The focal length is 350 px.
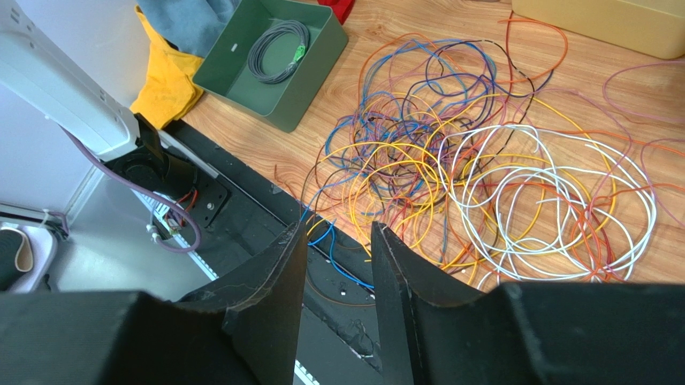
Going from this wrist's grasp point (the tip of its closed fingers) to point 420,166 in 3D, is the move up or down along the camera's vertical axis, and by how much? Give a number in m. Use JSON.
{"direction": "up", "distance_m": 0.047}

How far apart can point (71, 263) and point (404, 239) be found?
67.8 centimetres

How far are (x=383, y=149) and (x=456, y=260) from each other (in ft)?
0.537

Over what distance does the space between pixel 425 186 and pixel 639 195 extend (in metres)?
0.193

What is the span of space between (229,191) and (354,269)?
24.8cm

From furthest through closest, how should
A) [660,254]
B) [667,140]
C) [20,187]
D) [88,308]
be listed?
[20,187] → [667,140] → [660,254] → [88,308]

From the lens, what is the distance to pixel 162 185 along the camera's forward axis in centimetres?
51.9

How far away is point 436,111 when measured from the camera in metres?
0.427

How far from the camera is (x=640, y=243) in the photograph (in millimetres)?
294

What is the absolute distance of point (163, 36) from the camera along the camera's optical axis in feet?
1.927

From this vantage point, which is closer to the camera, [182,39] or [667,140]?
[667,140]

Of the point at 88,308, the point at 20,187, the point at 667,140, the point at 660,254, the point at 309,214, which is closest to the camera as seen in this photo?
the point at 88,308

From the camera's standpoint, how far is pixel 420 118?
432 millimetres

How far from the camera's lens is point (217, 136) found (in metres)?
0.600

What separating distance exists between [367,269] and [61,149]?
2.264 ft

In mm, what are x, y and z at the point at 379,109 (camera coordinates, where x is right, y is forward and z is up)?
(56, 464, 110)

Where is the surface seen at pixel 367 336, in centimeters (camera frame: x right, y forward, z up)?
(3.2, 37.9, -16.0)

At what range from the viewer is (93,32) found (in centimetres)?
64.5

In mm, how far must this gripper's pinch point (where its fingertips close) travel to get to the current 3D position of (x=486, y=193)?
272

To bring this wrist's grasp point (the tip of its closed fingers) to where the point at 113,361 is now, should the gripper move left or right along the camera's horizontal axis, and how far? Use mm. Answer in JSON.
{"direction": "left", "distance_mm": 20}

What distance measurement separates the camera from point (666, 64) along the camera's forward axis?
0.333 meters

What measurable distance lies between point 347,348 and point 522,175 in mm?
264

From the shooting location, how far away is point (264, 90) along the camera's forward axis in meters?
0.579

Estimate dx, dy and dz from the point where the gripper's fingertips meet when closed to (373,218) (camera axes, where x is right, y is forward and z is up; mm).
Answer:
(43, 271, -16)

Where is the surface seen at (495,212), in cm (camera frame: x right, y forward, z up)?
(16.4, 35.8, -2.2)

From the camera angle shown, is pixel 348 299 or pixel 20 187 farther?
pixel 20 187

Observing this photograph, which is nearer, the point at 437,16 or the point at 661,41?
the point at 661,41
